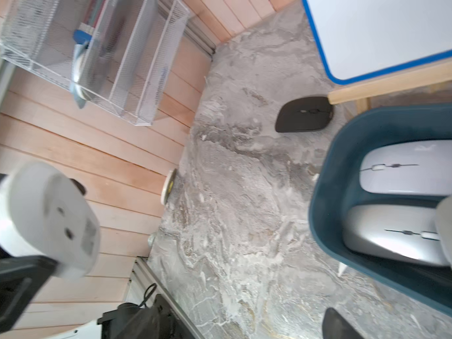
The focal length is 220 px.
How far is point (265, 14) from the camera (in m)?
0.57
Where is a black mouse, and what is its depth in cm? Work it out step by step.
Pixel: (305, 113)
Edge pixels: (303, 97), (304, 131)
Apparent size = sqrt((304 - 303)^2 + (131 - 97)^2) = 34 px
Physical size: about 5.7 cm
Distance from the camera = focal length * physical size / apparent size = 220 * 5.7 / 34 = 36.9 cm
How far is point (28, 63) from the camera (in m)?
0.49
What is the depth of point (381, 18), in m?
0.20
